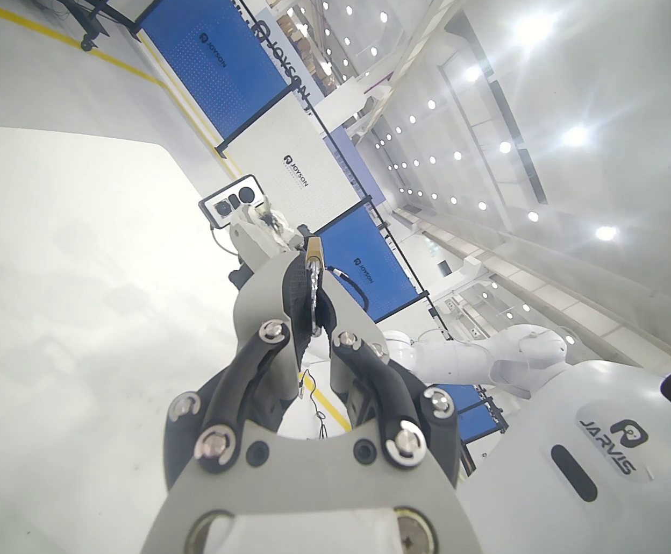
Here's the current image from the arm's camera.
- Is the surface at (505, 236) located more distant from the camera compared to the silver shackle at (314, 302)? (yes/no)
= Yes.
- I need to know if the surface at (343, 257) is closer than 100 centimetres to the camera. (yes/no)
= No.
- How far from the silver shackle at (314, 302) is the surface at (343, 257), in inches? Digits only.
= 123
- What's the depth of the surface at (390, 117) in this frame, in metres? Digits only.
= 7.71
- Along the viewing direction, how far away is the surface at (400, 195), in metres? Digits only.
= 8.53
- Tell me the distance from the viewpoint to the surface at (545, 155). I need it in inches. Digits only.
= 186
